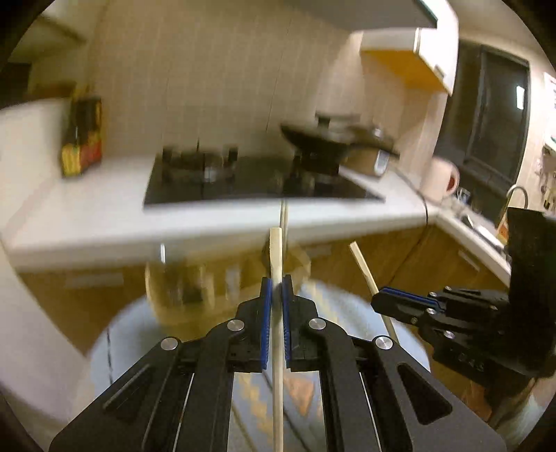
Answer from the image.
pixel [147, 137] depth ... 655mm
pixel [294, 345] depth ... 72mm
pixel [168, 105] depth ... 623mm
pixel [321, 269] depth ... 578mm
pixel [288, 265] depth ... 282mm
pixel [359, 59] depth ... 805mm
